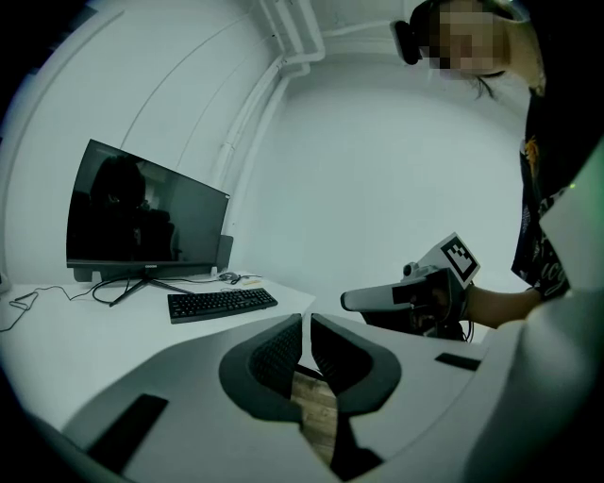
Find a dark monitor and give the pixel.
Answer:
(146,222)

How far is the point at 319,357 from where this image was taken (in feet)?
0.300

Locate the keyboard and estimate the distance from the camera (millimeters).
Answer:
[222, 303], 476 millimeters

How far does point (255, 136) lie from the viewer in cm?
94.1

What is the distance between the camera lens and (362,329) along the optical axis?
0.079 metres

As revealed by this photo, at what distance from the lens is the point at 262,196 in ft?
3.811

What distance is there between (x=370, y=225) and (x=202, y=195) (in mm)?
946

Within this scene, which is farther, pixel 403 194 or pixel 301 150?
pixel 301 150

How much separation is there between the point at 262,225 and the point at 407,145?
1.314 m

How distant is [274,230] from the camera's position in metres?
1.088

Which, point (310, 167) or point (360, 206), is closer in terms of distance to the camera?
point (360, 206)

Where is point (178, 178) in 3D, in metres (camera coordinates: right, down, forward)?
(-0.479, -0.245, 0.414)

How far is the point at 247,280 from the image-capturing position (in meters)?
0.870

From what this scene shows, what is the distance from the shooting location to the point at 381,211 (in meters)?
0.862

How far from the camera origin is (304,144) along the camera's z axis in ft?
3.595

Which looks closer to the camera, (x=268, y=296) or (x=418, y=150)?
(x=268, y=296)

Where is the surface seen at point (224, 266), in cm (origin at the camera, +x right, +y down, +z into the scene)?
(-52.0, 15.5, 85.1)

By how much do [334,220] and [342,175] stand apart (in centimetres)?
34.2

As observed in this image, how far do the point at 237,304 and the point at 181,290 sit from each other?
26.8 cm
